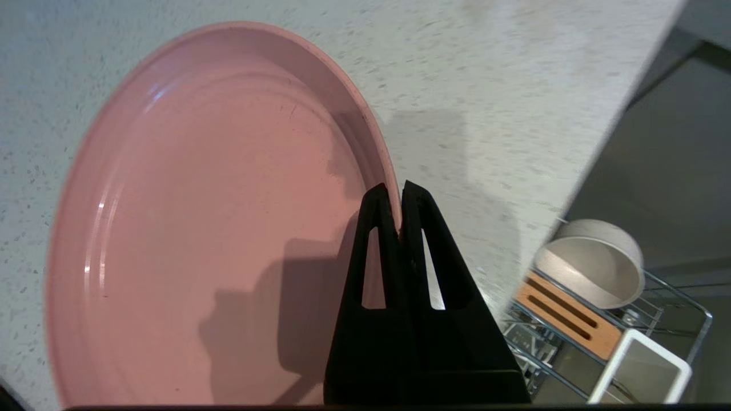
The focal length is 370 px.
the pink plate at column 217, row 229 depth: 0.19 metres
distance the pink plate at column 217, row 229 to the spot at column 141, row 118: 0.08 metres
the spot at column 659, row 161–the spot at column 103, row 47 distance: 0.57 metres
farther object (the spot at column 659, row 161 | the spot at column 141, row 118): the spot at column 659, row 161
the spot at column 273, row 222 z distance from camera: 0.18 metres
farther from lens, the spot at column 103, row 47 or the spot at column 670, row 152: the spot at column 670, row 152
